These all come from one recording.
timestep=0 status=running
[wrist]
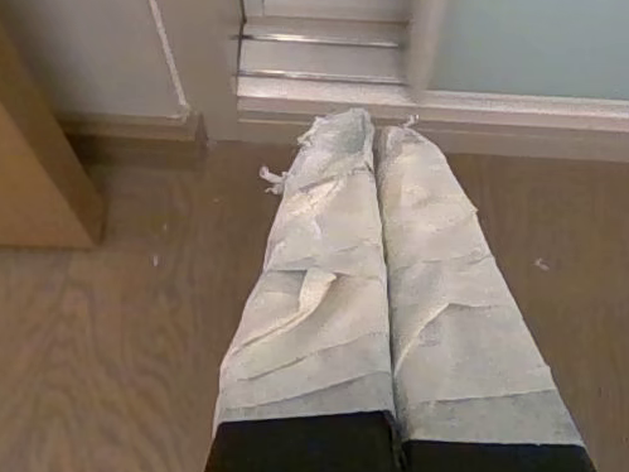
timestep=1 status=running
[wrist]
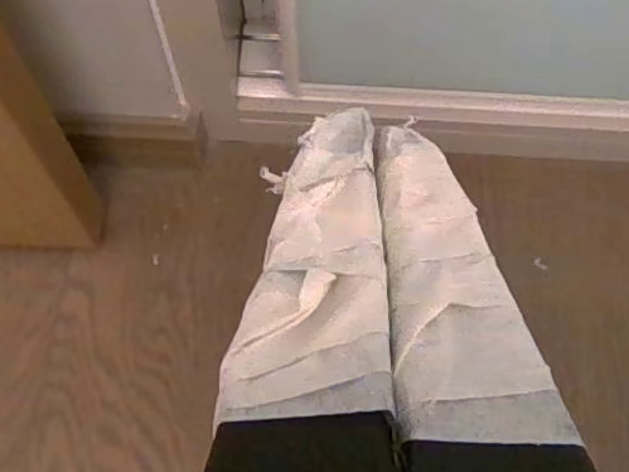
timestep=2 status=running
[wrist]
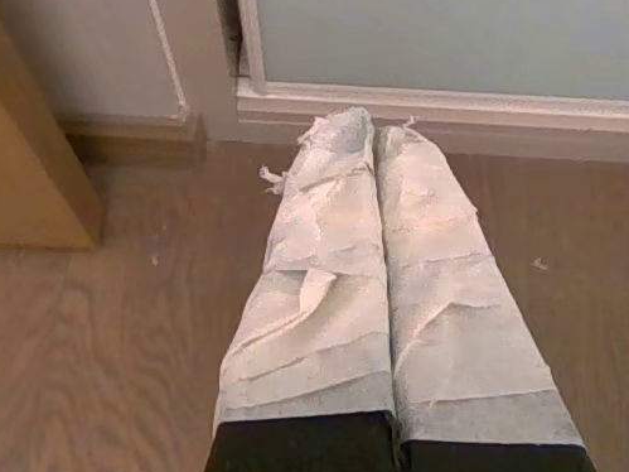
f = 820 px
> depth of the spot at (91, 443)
~27.5 inches
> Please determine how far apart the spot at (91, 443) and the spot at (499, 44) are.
~18.9 inches
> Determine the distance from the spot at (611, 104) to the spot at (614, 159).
~3.0 inches
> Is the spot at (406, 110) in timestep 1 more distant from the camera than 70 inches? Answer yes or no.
no
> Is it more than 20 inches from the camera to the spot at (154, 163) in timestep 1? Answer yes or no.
yes
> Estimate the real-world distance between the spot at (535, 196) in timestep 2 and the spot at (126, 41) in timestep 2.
~16.2 inches
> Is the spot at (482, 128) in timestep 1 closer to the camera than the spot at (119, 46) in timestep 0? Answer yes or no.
no
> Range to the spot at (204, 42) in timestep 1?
~25.5 inches
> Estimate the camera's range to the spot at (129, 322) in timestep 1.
~29.1 inches
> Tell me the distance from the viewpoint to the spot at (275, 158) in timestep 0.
~31.5 inches
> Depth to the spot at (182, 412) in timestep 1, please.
~27.9 inches
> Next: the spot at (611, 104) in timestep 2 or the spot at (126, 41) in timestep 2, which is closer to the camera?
the spot at (126, 41) in timestep 2
